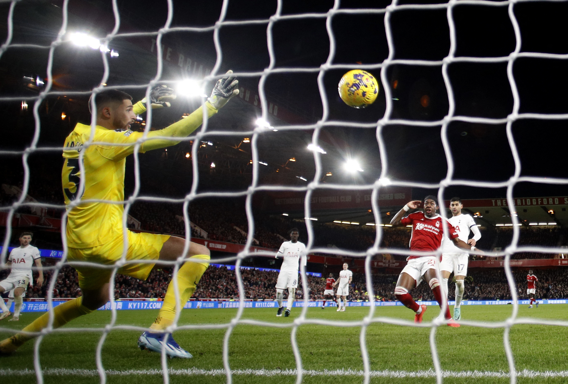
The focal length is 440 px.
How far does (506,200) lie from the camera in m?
31.8

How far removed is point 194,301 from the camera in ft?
63.8

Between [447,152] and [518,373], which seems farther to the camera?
[518,373]

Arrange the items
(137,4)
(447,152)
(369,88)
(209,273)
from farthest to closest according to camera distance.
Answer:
(209,273), (137,4), (369,88), (447,152)

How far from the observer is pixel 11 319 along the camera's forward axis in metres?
9.38

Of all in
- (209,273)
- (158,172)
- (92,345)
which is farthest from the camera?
(158,172)

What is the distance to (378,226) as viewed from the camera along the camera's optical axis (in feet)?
7.24

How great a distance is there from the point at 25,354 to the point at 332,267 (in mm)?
36964

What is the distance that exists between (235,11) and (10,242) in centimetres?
1425

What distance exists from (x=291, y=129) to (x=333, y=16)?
2.68 ft

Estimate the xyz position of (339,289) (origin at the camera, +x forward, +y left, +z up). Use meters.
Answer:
(16.27, -2.03, -3.58)

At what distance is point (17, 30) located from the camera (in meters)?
13.9

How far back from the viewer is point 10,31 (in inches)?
131

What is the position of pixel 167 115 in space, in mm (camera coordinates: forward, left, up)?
(22281, 5875, 3818)

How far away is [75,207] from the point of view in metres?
3.18

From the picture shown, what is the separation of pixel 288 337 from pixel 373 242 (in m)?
37.7

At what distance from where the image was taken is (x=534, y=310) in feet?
55.6

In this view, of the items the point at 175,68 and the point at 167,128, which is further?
the point at 175,68

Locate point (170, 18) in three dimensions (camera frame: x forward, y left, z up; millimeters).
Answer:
(3037, 780, 1191)

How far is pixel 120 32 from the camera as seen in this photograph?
1293 cm

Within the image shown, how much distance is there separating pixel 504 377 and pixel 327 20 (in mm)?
2573

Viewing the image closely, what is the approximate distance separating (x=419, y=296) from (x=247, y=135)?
3645cm
